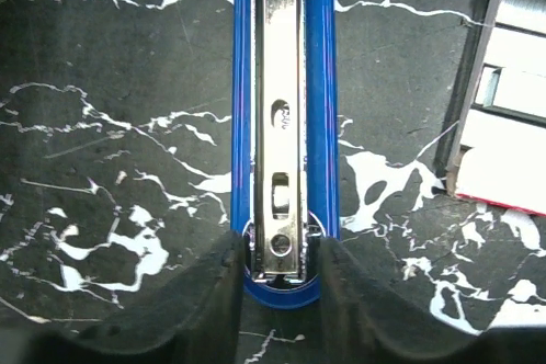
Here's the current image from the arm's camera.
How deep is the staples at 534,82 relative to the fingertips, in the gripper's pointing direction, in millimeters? Around 36 mm.
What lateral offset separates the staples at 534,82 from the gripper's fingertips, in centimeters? 7.9 cm to the right.
